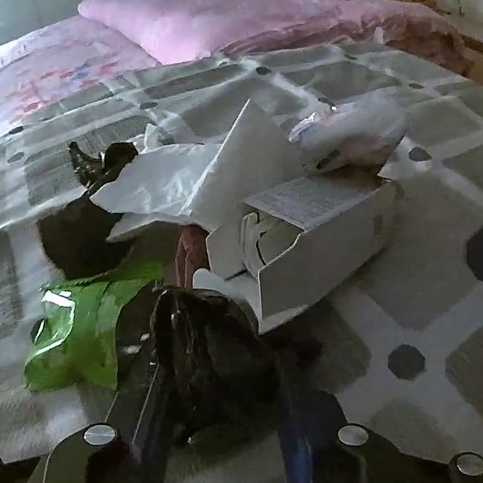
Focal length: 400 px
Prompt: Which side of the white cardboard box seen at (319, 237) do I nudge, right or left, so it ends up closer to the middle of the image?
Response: right

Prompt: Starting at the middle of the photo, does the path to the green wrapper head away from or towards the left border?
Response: towards

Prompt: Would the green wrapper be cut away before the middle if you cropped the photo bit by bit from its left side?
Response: yes

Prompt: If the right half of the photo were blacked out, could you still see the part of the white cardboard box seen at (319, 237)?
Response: no

